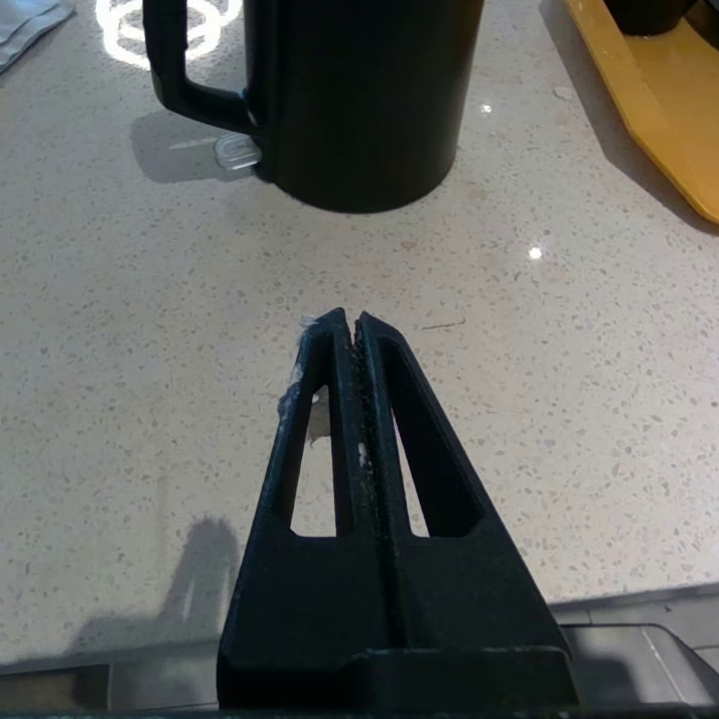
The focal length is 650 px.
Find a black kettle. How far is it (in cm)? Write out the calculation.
Pixel: (350, 95)
Opposite edges: (160, 103), (463, 103)
Apparent span = 463 − 160 = 303 px
True span ≈ 16.8 cm
Distance from the camera = focal length × true span ÷ apparent span = 650 × 16.8 ÷ 303 = 36.0 cm
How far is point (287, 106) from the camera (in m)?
0.356
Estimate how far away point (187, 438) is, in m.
0.332
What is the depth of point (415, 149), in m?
0.370
